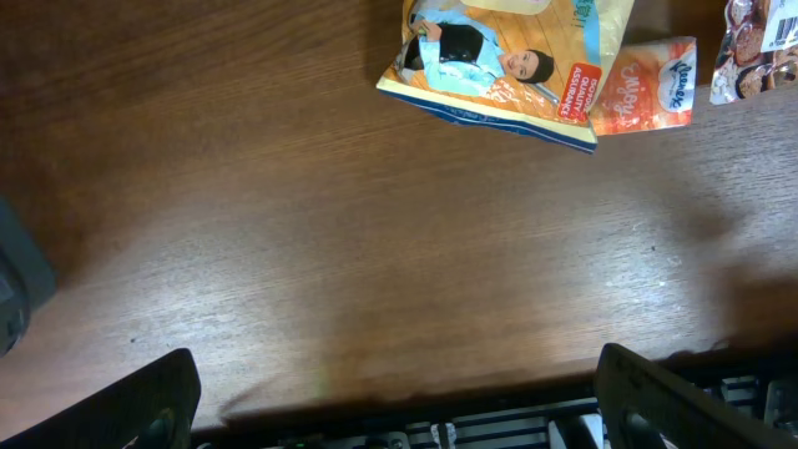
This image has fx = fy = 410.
<question>Can you confirm the snack packet near (503,64) lies to the right of the end effector?</question>
<answer>yes</answer>
<question>how much further forward from the jaw tips to the snack packet near (503,64)</question>
<answer>about 16.2 cm</answer>
<question>What is the up/down distance the TCP must travel in the tool frame to align with the snack packet near (503,64)?</question>
<answer>up by 5.5 cm</answer>
